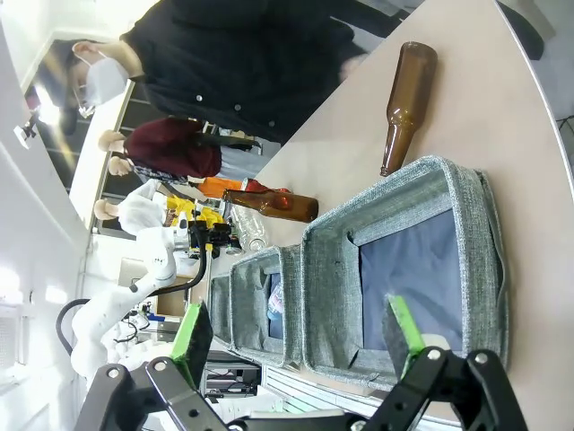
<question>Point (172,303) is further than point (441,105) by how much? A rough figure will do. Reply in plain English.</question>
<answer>The extra depth of point (172,303) over point (441,105) is 2216 mm.</answer>
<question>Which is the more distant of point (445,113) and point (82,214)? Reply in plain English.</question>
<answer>In terms of distance to the camera, between point (445,113) and point (82,214) the larger belongs to point (82,214).</answer>
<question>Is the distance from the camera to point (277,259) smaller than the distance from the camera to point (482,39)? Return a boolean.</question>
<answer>False</answer>
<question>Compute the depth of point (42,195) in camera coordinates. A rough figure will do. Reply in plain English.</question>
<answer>From where the picture was taken, point (42,195) is about 2880 mm away.</answer>
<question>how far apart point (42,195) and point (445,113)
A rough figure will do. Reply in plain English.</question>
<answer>The vector from point (42,195) to point (445,113) has a length of 3875 mm.</answer>
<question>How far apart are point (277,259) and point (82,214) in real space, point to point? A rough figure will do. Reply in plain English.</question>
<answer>The distance of point (277,259) from point (82,214) is about 5491 mm.</answer>
